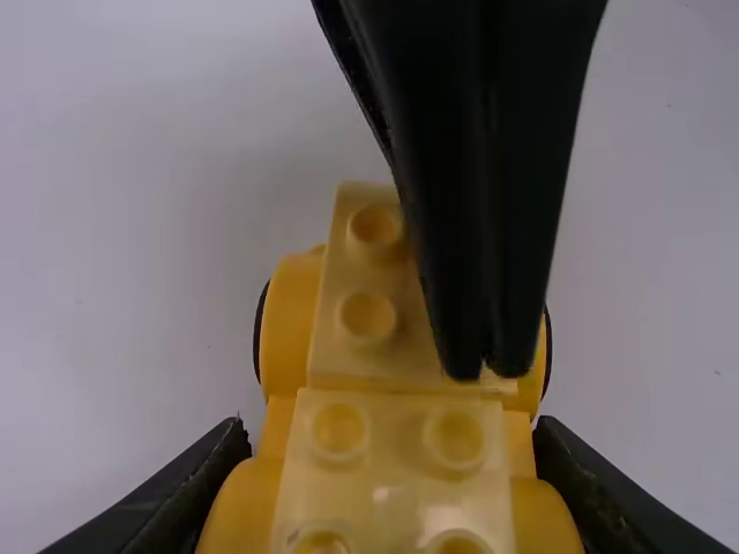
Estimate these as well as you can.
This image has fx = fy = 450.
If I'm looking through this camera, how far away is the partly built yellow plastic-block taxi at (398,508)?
About 6.2 cm.
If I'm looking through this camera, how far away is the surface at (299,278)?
About 8.7 cm.
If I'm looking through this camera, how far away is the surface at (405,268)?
About 7.8 cm.
